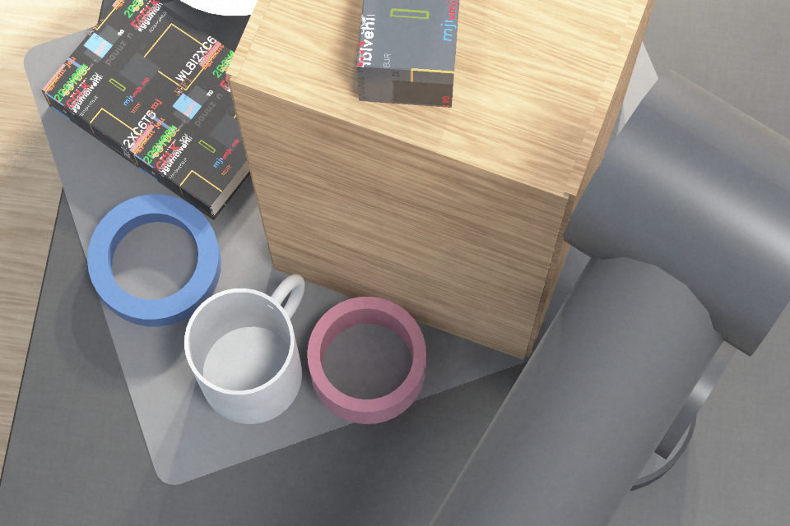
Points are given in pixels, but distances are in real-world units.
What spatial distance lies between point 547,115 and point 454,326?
0.395m

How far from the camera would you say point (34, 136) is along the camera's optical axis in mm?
2349

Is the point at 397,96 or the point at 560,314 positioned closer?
the point at 560,314

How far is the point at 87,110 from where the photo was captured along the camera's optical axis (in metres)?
1.522

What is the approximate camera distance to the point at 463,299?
4.557 feet

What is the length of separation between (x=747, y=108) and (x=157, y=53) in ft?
1.687

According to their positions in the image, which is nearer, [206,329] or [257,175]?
[257,175]

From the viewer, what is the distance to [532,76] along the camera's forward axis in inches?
44.00

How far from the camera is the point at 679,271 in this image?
0.883m

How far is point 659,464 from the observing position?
1432 millimetres

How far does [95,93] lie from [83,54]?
3.8 cm

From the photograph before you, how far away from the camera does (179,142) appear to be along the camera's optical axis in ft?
4.964

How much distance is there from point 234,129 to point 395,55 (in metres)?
0.475

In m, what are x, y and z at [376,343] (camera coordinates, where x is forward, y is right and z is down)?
(1.498, -0.016, 0.068)

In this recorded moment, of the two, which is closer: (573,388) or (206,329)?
(573,388)

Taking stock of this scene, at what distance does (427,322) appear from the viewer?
4.905ft

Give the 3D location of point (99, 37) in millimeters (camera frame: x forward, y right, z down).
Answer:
(1541, -254, -195)

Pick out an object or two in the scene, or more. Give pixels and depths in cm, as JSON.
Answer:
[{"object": "book", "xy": [157, 100], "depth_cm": 152.4}]
